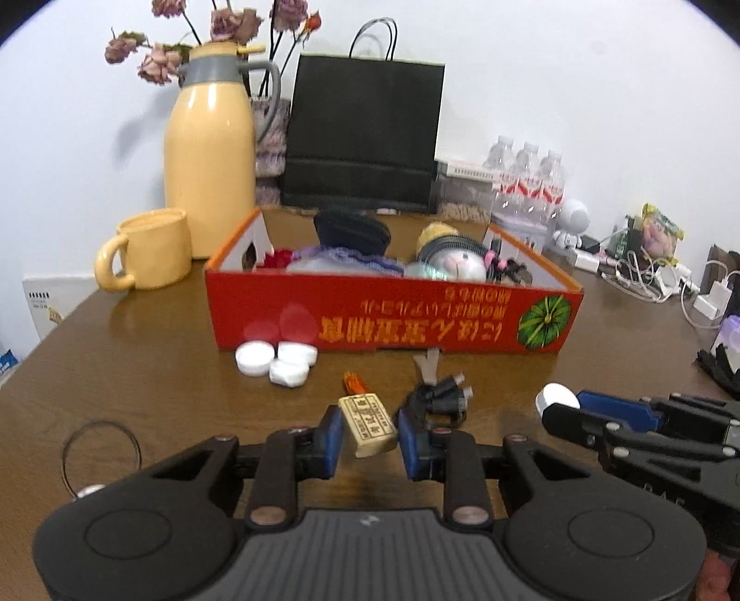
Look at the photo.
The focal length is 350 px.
What distance is the red cardboard box at column 393, row 319 from the camera at? 26.3 centimeters
What distance is point column 379, row 491 from the camera at? 17.3 centimeters
What distance is point column 276, row 425 from the camera at? 20.6 centimeters
What distance is the small tan printed block at column 369, row 423 from the camera at? 14.4 centimeters
What distance is point column 263, row 58 from the camera at? 48.1 centimeters
What distance is point column 625, row 296 from the camera at? 50.6 centimeters
